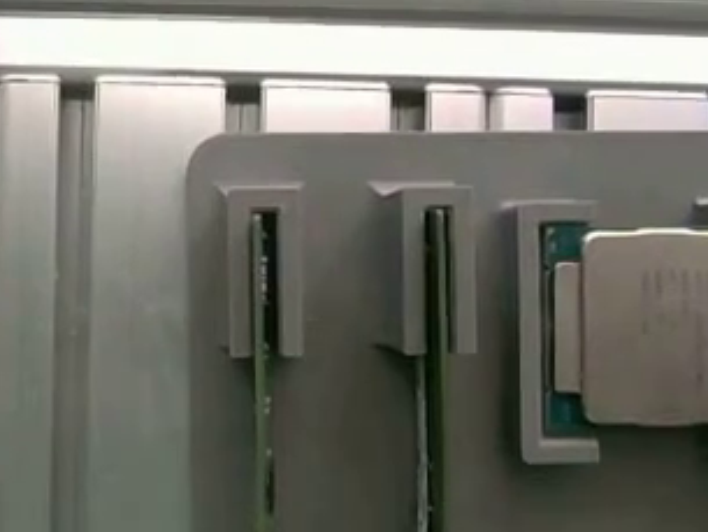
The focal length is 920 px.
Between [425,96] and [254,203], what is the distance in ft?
0.20

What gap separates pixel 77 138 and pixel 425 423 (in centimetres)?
10.5

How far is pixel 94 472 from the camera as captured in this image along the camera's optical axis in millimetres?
209

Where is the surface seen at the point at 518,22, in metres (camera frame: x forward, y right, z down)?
(0.234, 0.040, -0.061)

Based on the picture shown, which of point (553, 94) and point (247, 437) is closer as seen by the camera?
point (247, 437)

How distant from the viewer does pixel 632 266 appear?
21.0cm

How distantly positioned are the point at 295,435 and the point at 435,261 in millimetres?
54

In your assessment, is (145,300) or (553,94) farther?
(553,94)

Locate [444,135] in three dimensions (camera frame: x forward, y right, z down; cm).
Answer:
(21.9, 2.1, -3.1)

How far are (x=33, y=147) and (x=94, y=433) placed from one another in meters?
0.07

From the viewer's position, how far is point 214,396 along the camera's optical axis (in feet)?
0.69

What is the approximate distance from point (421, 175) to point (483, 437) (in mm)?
63

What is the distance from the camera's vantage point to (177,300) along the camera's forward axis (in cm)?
21.3

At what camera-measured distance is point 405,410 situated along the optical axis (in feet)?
0.71

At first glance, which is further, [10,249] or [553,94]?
[553,94]

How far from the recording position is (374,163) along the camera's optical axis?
21.6 centimetres

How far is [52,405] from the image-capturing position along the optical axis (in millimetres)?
208

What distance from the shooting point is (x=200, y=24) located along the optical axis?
0.22 metres

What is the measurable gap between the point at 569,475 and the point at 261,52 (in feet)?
0.41

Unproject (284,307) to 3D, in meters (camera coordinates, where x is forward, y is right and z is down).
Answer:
(0.189, -0.015, 0.009)

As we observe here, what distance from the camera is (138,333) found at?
0.692 ft
